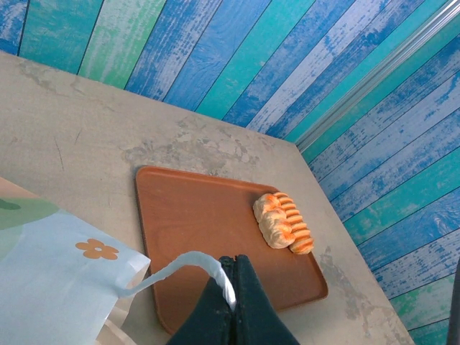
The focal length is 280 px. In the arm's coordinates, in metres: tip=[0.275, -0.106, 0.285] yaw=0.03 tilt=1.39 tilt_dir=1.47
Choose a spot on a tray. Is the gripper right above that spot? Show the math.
Tray: at (194, 230)
Spot straight below the gripper: below the picture
Offset right in the picture ~ 0.111 m
Offset up in the picture ~ 0.242 m
Picture right, in the arm's axes = (cos(yaw), sin(yaw)) = (cos(0.03), sin(0.03)) = (1.000, 0.030)
Picture up, in the arm's axes = (-sin(yaw), cos(yaw)) = (-0.030, 1.000)
Move = offset right * picture right + offset up * picture up = 0.111 * (1.000, 0.030) + 0.242 * (-0.030, 1.000) = (0.104, 0.245) m
New position = tip + move = (0.275, -0.106) + (0.104, 0.245) = (0.379, 0.139) m
Length of the move = sqrt(0.104**2 + 0.245**2) = 0.266 m
Lined up (within 0.02 m)? 0.266 >= 0.02, so no
